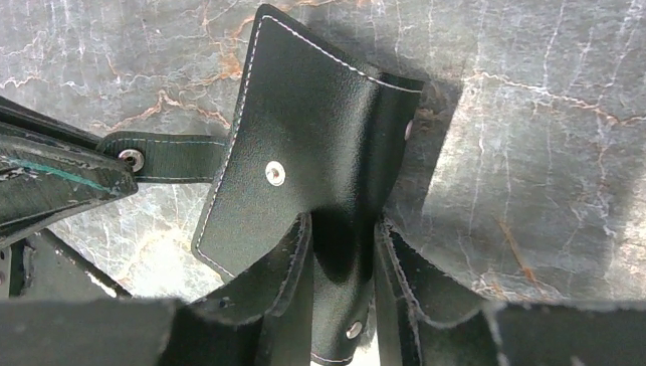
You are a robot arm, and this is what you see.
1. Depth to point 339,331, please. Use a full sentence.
Seen from the camera, point 339,331 lies at a depth of 5.8 inches.
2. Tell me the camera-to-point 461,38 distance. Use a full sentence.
From the viewpoint of this photo, point 461,38 is 5.1 inches away.
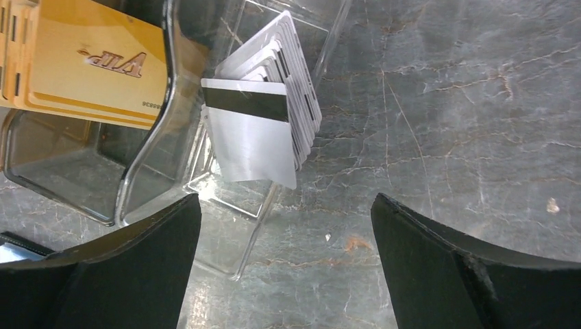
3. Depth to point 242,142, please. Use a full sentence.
Seen from the camera, point 242,142 lies at a depth of 6.8 inches.
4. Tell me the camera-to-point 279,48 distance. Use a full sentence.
From the viewpoint of this photo, point 279,48 is 5.4 inches away.
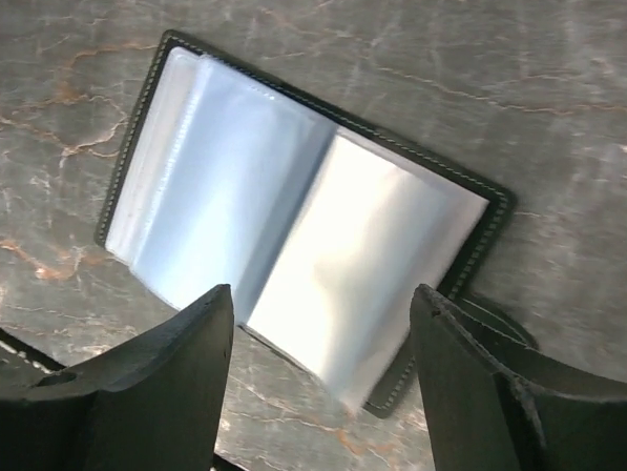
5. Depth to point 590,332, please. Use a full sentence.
Seen from the camera, point 590,332 lies at a depth of 6.4 inches.
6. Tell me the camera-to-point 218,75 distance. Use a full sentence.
From the viewpoint of this photo, point 218,75 is 7.2 inches away.
